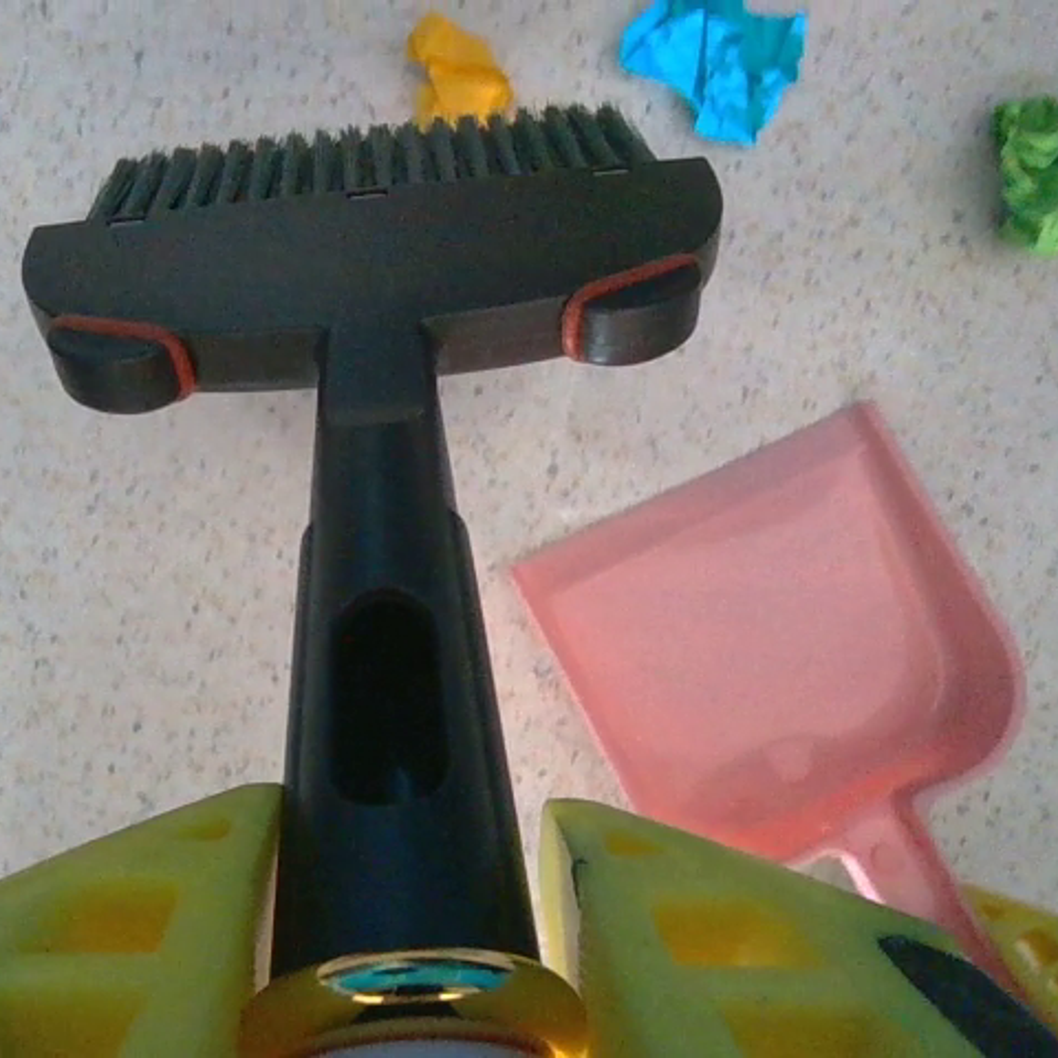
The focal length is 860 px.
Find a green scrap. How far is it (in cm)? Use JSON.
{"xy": [1054, 170], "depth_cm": 27.6}
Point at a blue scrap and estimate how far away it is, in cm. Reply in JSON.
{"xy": [715, 62], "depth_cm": 28.2}
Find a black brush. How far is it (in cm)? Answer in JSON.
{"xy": [375, 243], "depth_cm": 15.6}
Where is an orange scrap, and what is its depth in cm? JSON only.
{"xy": [459, 67], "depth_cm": 28.3}
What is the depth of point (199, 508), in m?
0.31
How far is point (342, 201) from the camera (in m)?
0.16
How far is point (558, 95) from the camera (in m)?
0.30
